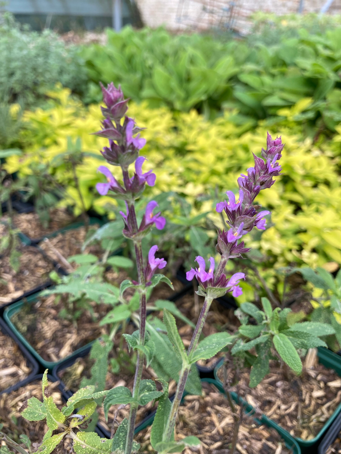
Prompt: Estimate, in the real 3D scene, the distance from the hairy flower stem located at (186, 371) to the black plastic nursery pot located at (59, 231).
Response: 41.2cm

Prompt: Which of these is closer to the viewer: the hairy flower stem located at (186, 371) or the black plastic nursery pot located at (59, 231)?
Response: the hairy flower stem

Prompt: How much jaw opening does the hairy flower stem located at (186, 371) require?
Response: 0.5cm

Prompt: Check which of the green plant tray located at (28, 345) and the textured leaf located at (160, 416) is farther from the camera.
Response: the green plant tray

